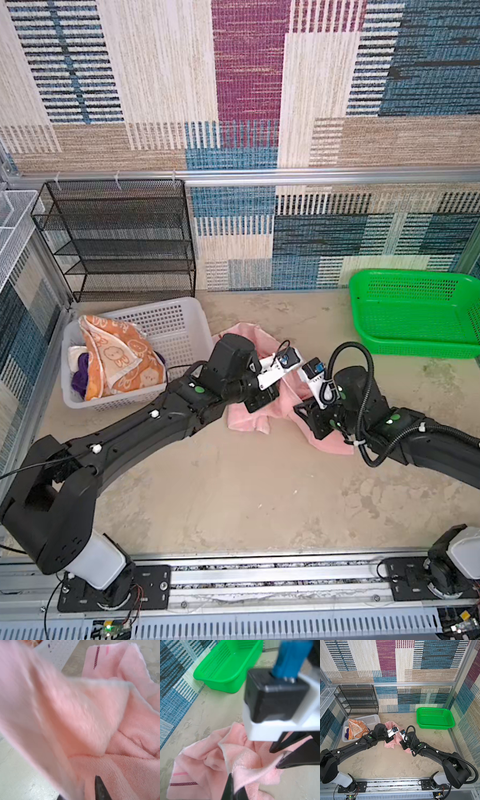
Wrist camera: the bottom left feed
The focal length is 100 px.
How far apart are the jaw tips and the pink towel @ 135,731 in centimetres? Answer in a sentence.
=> The gap is 11.7 cm.
